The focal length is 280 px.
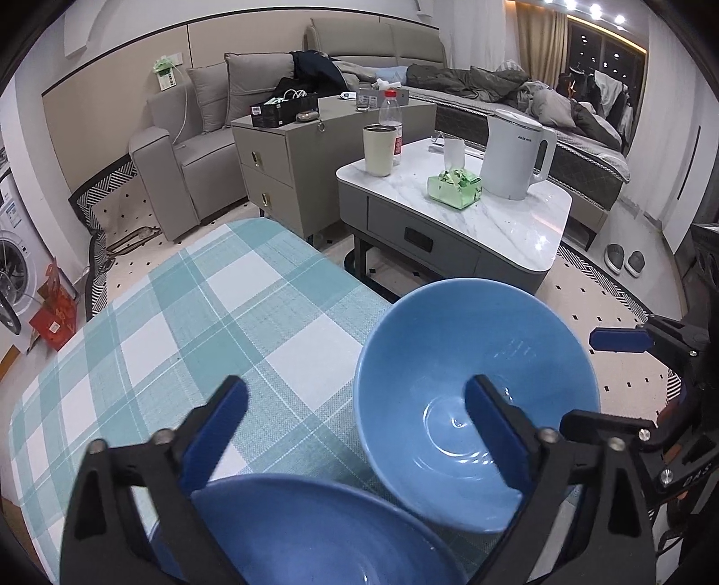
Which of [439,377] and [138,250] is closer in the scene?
[439,377]

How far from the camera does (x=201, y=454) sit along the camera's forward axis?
65 millimetres

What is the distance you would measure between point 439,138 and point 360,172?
493 mm

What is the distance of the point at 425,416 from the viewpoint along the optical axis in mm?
191

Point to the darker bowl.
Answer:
(315, 536)

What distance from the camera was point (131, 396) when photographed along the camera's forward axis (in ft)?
0.693

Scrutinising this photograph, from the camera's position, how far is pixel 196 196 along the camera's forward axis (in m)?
1.045

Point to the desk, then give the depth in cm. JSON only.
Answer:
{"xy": [202, 315], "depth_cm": 28.2}

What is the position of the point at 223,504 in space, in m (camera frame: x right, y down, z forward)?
(-0.070, 0.107, 0.102)

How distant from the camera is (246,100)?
43.74 inches

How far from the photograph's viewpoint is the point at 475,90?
135.9 centimetres

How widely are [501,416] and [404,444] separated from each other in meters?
0.099

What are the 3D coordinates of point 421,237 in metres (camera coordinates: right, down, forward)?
(0.145, -0.139, 0.600)

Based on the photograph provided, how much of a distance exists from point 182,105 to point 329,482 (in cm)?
188.8

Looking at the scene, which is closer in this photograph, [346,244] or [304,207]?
[304,207]

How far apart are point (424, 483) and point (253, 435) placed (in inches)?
5.67

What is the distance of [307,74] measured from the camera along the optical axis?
1.130 meters

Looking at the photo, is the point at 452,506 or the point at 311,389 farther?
the point at 311,389

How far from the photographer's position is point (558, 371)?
6.31 inches
